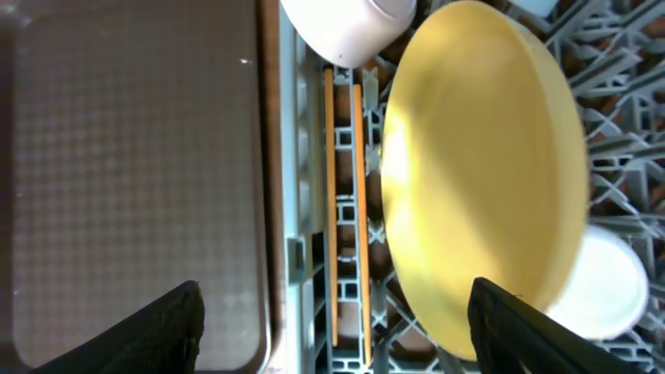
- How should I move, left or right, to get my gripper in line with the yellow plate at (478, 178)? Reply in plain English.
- With the gripper as reference, the yellow plate at (478, 178) sits to the right.
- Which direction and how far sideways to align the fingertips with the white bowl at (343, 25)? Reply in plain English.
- The off-center distance of the white bowl at (343, 25) from the gripper centerline is 0.8 centimetres to the right.
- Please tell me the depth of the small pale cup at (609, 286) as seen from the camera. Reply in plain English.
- The depth of the small pale cup at (609, 286) is 16.5 centimetres.
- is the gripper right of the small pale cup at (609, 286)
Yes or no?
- no
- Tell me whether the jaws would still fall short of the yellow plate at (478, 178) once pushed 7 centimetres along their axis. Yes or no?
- yes
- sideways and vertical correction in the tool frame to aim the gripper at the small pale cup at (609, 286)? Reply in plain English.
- The in-plane displacement from the gripper axis to the small pale cup at (609, 286) amounts to 13.8 centimetres to the right and 4.2 centimetres down.
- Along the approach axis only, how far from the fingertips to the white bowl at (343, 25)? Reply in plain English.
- To be level with the white bowl at (343, 25), the gripper must still advance 17.3 centimetres.
